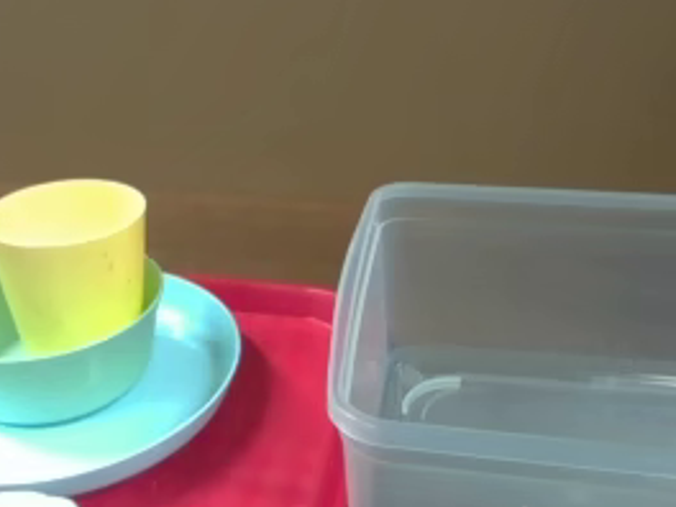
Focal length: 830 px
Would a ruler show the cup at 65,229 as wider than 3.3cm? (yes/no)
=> yes
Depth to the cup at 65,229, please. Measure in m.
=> 0.393m
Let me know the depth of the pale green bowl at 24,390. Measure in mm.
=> 362mm
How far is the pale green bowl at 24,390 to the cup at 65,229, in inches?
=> 3.0in
